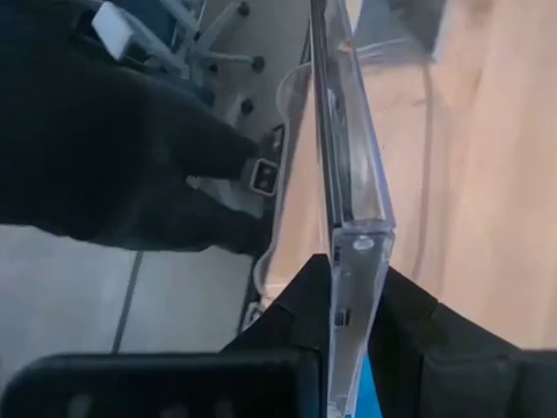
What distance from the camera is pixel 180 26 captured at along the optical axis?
1626 millimetres

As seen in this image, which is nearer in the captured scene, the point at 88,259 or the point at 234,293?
the point at 234,293

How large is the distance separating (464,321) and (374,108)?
432mm

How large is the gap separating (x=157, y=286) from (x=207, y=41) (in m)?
1.30

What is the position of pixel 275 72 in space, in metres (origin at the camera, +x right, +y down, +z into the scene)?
(-0.011, -0.650, 1.780)

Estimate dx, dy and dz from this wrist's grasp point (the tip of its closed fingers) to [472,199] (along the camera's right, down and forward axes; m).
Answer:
(0.179, -0.028, 0.256)

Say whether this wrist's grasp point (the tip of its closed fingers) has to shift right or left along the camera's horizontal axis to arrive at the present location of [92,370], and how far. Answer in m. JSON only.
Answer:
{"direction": "left", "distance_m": 0.036}

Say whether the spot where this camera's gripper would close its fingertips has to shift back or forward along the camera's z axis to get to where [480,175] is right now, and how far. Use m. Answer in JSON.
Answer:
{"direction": "forward", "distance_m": 0.255}

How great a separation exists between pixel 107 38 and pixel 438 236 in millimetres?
1208

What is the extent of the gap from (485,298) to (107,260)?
2203mm

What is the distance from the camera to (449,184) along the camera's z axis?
38.2 centimetres

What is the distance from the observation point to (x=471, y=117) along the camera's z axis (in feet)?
1.25

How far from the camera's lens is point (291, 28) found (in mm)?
1770

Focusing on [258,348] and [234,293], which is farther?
[234,293]

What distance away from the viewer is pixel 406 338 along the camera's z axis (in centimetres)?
6.4

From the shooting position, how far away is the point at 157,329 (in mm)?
1850

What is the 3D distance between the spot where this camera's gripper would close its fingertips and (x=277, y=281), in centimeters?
39.9

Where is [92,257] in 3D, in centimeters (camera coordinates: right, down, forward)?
(-110.5, 28.7, 230.4)

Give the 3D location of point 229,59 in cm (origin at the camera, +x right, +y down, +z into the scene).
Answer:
(-24.8, -76.2, 192.0)

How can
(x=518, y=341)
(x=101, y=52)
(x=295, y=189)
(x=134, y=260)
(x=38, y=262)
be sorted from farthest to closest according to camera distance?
(x=38, y=262) → (x=134, y=260) → (x=101, y=52) → (x=295, y=189) → (x=518, y=341)

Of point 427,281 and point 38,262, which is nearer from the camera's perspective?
point 427,281

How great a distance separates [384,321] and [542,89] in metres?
0.38

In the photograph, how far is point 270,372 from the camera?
0.111 feet

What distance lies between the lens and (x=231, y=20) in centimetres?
208.3

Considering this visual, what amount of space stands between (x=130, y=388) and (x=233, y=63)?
212.8 cm

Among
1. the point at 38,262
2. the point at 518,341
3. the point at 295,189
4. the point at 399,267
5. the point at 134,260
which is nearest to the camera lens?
the point at 518,341

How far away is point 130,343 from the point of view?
1.96 metres
